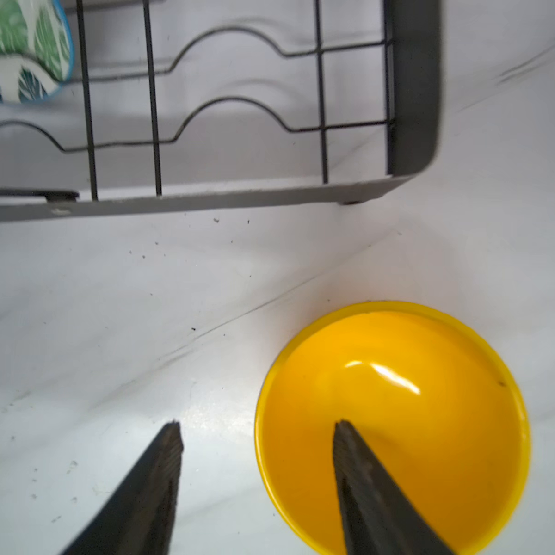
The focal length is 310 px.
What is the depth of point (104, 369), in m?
0.20
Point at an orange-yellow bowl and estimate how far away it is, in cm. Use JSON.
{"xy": [387, 366], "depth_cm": 17.7}
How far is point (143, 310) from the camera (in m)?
0.20
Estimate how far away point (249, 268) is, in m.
0.19
